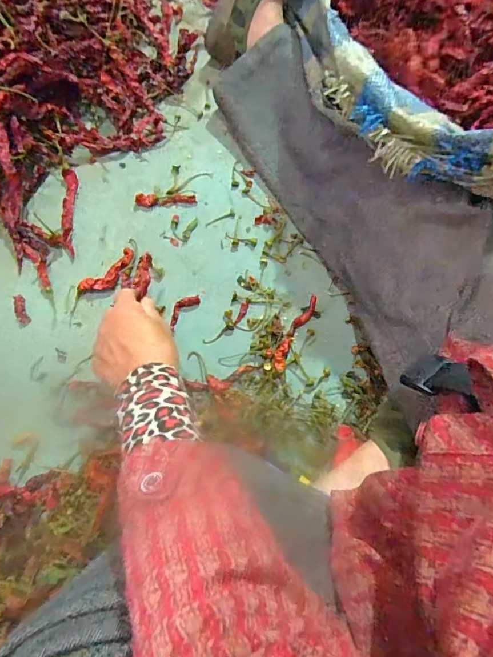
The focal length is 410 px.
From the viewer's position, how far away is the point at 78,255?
19.50 inches

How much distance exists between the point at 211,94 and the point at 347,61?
0.25 meters

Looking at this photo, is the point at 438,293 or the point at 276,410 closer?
the point at 438,293

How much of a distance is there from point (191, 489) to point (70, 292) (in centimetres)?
32.5

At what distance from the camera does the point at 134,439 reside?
0.28 meters

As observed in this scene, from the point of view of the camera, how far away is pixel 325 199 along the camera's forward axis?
0.49 m

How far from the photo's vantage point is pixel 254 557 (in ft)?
0.72

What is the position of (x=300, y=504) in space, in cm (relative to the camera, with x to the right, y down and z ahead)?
(4.6, 15.0, 35.0)

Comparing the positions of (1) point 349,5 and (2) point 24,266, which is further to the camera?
(1) point 349,5

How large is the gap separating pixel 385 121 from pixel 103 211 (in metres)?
0.34

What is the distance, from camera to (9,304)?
46.6 centimetres

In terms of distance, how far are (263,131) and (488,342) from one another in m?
0.39

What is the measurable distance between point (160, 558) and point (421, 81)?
62.0 cm

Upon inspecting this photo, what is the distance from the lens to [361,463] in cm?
39.0

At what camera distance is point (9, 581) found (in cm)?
34.2

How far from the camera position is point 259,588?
21.6 centimetres

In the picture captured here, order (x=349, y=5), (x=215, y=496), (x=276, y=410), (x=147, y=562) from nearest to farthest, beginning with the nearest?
(x=147, y=562)
(x=215, y=496)
(x=276, y=410)
(x=349, y=5)

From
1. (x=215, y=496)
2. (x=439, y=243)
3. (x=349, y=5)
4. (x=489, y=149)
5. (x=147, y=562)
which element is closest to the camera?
(x=147, y=562)

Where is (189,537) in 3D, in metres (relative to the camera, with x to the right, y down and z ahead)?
(-0.031, 0.113, 0.220)

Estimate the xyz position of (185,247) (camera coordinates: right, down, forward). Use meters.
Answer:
(-0.077, -0.101, 0.508)

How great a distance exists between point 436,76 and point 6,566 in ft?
2.41

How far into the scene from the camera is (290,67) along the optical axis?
0.54 metres

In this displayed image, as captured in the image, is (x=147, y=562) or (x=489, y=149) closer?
(x=147, y=562)
